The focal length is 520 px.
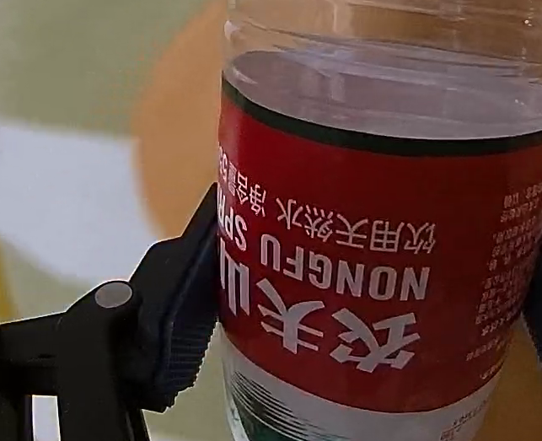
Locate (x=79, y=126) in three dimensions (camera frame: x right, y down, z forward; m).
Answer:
(-0.081, -0.034, 0.207)

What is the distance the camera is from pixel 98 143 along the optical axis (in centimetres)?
20.4

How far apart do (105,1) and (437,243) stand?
6.95 inches

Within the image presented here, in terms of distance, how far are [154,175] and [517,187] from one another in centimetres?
14.6

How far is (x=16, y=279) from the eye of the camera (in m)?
0.250

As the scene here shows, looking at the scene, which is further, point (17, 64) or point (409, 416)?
point (17, 64)

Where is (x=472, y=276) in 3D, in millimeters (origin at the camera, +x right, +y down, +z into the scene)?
(31, 10, 77)

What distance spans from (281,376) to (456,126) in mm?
54

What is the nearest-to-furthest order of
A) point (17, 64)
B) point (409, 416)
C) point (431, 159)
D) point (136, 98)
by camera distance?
1. point (431, 159)
2. point (409, 416)
3. point (136, 98)
4. point (17, 64)

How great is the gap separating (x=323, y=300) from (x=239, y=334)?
0.024 m

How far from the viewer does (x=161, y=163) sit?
0.192 meters

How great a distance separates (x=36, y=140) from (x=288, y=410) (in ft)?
0.590

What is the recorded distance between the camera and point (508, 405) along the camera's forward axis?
13.8 centimetres

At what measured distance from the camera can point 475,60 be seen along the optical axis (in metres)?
0.068

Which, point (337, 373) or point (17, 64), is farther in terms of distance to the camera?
point (17, 64)

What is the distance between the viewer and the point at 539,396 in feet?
0.430

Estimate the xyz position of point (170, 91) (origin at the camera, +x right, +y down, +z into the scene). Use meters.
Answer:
(-0.038, -0.045, 0.186)

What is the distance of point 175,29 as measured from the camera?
0.595 feet

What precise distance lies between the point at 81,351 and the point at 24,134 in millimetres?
179

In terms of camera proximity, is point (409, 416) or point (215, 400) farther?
point (215, 400)

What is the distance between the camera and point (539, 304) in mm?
90

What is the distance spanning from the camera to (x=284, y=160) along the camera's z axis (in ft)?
0.246

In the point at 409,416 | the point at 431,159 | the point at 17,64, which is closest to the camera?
the point at 431,159
